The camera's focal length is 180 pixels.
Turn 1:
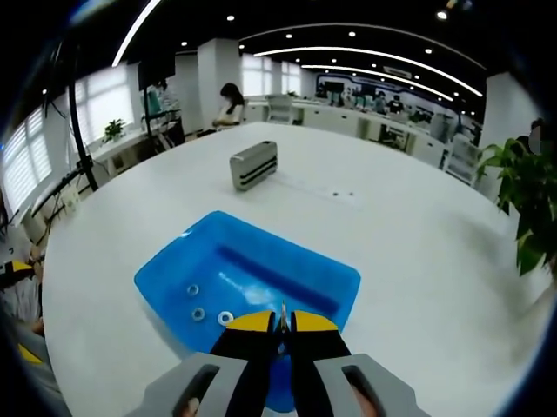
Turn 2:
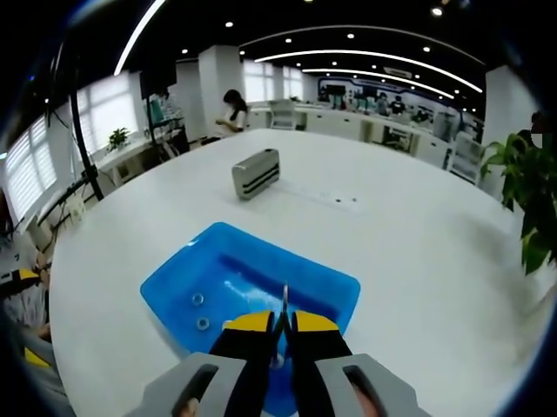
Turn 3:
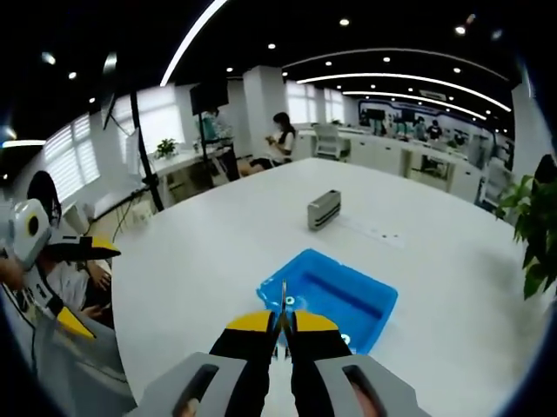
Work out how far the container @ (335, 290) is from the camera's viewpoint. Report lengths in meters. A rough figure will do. That's 0.3 m.
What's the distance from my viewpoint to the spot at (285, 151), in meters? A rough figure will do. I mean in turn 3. Close to 2.3 m.
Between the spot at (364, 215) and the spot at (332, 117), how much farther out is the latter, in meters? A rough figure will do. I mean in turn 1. Roughly 1.8 m farther from the camera.
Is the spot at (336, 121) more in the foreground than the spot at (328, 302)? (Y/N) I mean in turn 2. N
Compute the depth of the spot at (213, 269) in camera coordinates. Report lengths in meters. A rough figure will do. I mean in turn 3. The depth is 0.3 m.
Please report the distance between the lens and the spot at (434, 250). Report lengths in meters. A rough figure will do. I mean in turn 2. Its depth is about 0.2 m.
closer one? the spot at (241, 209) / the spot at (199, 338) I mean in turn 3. The spot at (199, 338) is closer.
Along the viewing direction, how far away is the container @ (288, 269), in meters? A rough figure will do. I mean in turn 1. Somewhere near 0.2 m.
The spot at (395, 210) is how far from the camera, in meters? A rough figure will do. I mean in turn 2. 0.3 m from the camera.
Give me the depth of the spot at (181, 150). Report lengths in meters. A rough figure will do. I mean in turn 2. Estimated at 2.1 m.
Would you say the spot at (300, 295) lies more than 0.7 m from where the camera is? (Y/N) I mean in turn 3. N
